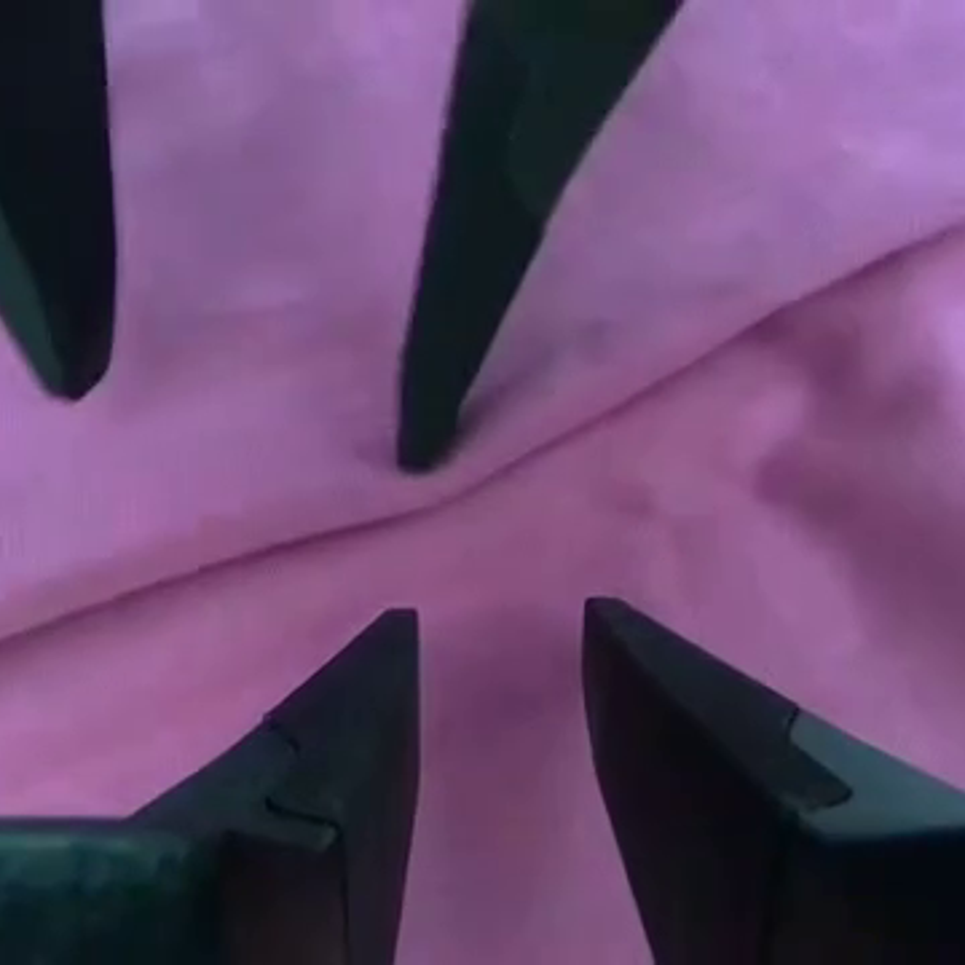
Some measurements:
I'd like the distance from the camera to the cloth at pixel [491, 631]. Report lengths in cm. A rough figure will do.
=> 12 cm
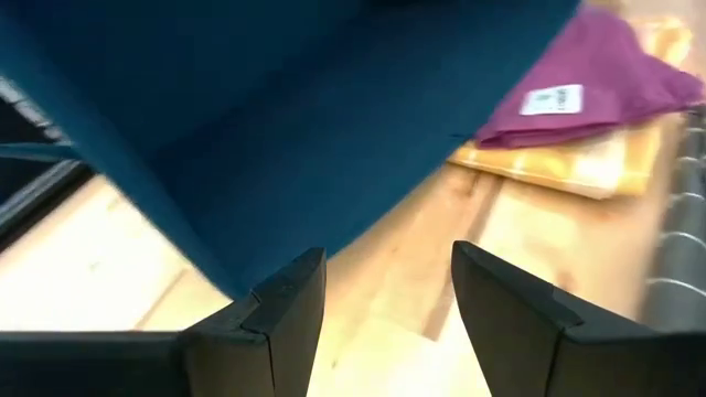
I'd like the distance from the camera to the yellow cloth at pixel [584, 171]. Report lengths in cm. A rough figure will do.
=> 21 cm
